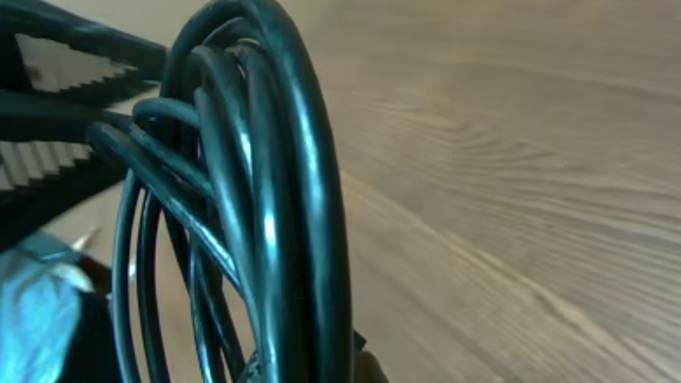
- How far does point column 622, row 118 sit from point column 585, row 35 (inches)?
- approximately 5.4 inches
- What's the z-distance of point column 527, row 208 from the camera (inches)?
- approximately 21.4 inches
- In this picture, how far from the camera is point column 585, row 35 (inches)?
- approximately 24.4 inches
